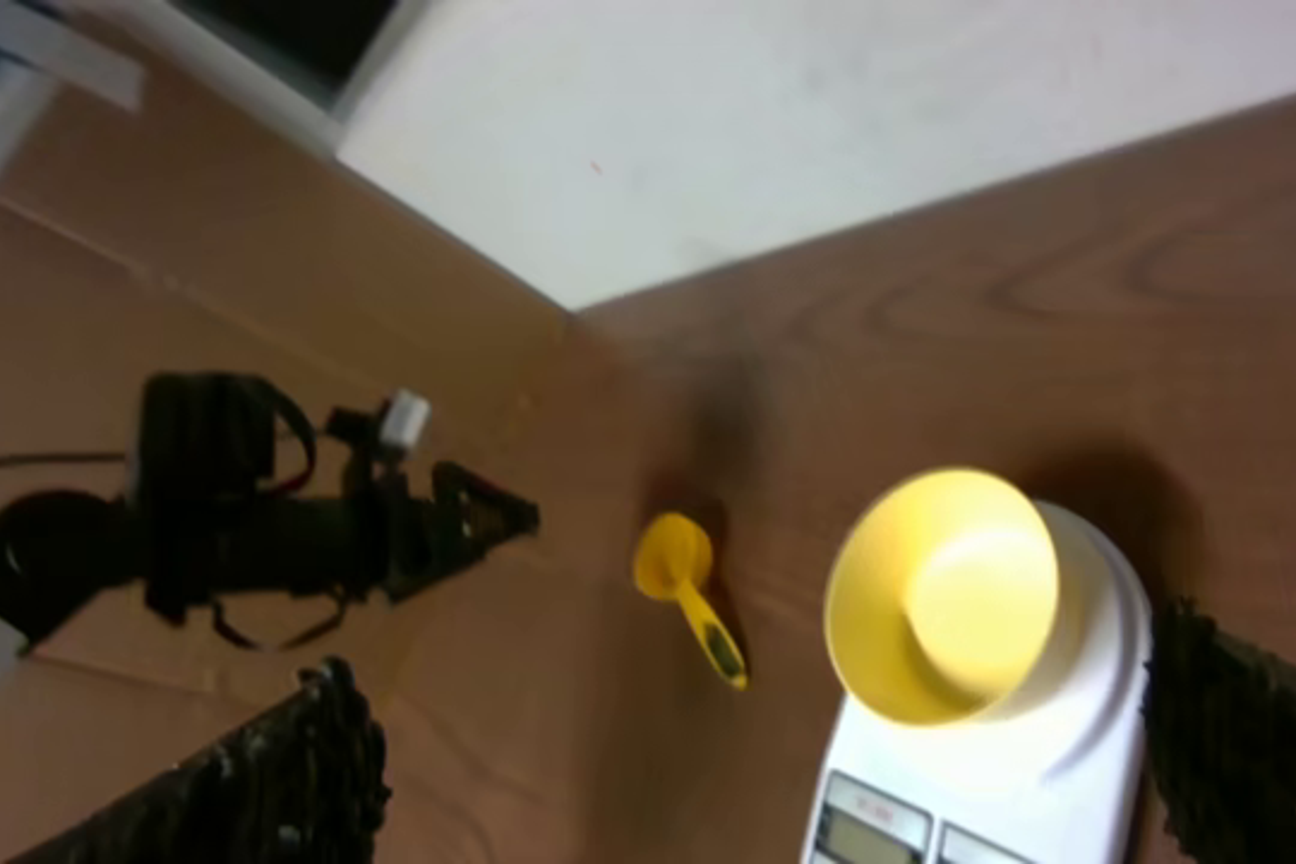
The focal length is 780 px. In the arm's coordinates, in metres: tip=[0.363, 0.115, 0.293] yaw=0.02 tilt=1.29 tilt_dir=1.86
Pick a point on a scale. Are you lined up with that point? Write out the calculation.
Scale: at (1028, 781)
Going straight down, the gripper lands: below the picture
Offset right in the picture ≈ -0.081 m
Offset up in the picture ≈ 0.080 m
Picture right, in the arm's axes = (cos(yaw), sin(yaw)) = (cos(0.02), sin(0.02)) = (1.000, 0.020)
Picture up, in the arm's axes = (-sin(yaw), cos(yaw)) = (-0.020, 1.000)
Move = offset right × picture right + offset up × picture up = -0.081 × (1.000, 0.020) + 0.080 × (-0.020, 1.000) = (-0.083, 0.078) m
Goal = tip + move = (0.363, 0.115) + (-0.083, 0.078) = (0.280, 0.193) m
Distance to move = √((-0.083)² + 0.078²) = 0.114 m
Lined up (within 0.02 m)? 0.114 ≥ 0.02, so no
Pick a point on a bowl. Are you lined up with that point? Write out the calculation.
Bowl: at (944, 589)
Going straight down, the gripper lands: below the picture
Offset right in the picture ≈ -0.093 m
Offset up in the picture ≈ 0.171 m
Picture right, in the arm's axes = (cos(yaw), sin(yaw)) = (cos(0.02), sin(0.02)) = (1.000, 0.020)
Picture up, in the arm's axes = (-sin(yaw), cos(yaw)) = (-0.020, 1.000)
Move = offset right × picture right + offset up × picture up = -0.093 × (1.000, 0.020) + 0.171 × (-0.020, 1.000) = (-0.096, 0.169) m
Goal = tip + move = (0.363, 0.115) + (-0.096, 0.169) = (0.267, 0.284) m
Distance to move = √((-0.096)² + 0.169²) = 0.194 m
Lined up (within 0.02 m)? 0.194 ≥ 0.02, so no
